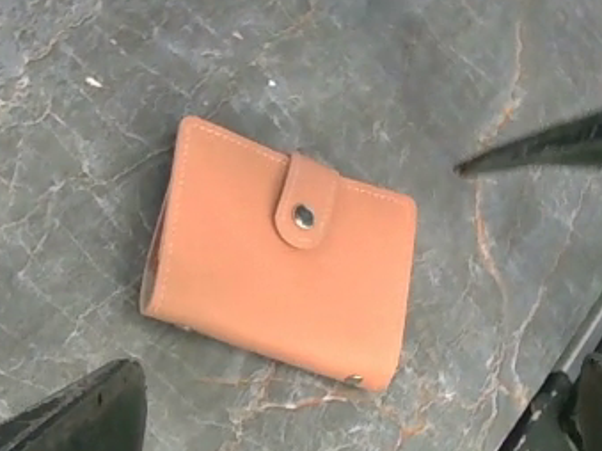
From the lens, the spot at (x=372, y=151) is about 35.7 cm away.
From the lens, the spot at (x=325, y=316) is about 28.8 cm away.
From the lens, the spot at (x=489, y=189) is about 39.9 cm away.
